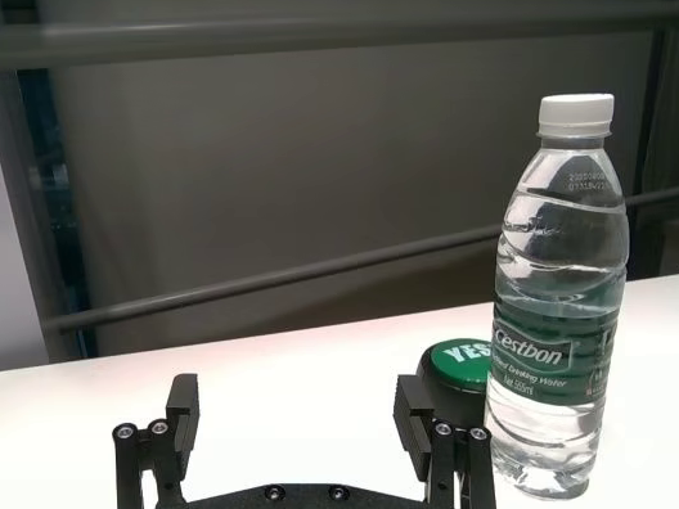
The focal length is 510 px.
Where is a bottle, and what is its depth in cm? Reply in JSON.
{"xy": [565, 233], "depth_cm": 25.1}
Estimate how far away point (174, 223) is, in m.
0.817
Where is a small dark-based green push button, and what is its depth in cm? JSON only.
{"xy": [453, 368], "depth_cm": 36.2}
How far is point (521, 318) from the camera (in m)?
0.274
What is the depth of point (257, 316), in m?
0.892
